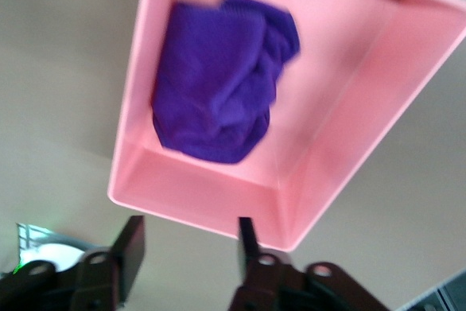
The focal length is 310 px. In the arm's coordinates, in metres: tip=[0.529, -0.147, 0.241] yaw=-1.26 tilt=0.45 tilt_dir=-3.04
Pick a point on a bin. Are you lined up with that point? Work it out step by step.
Bin: at (196, 200)
Where the gripper would land: (220, 73)
Gap right in the image ≈ -0.029 m
Gap up in the image ≈ -0.179 m
Image right, in the arm's axes = (cos(yaw), sin(yaw)) = (cos(-1.26), sin(-1.26)) = (0.306, -0.952)
Image up, in the arm's axes = (-sin(yaw), cos(yaw)) = (0.952, 0.306)
Move = gap right × image right + gap up × image up = -0.029 × (0.306, -0.952) + (-0.179) × (0.952, 0.306) = (-0.179, -0.027) m
Goal = tip + move = (0.529, -0.147) + (-0.179, -0.027) = (0.350, -0.174) m
Distance to move = √((-0.179)² + (-0.027)²) = 0.181 m
Lined up (within 0.02 m)? 0.181 ≥ 0.02, so no
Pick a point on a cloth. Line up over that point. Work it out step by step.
Cloth: at (219, 96)
Where the gripper would land: (220, 73)
Gap right in the image ≈ 0.001 m
Gap up in the image ≈ -0.028 m
Image right, in the arm's axes = (cos(yaw), sin(yaw)) = (cos(-1.26), sin(-1.26)) = (0.306, -0.952)
Image up, in the arm's axes = (-sin(yaw), cos(yaw)) = (0.952, 0.306)
Move = gap right × image right + gap up × image up = 0.001 × (0.306, -0.952) + (-0.028) × (0.952, 0.306) = (-0.026, -0.010) m
Goal = tip + move = (0.529, -0.147) + (-0.026, -0.010) = (0.503, -0.157) m
Distance to move = √((-0.026)² + (-0.010)²) = 0.028 m
Already lined up (within 0.02 m)? 0.028 ≥ 0.02, so no
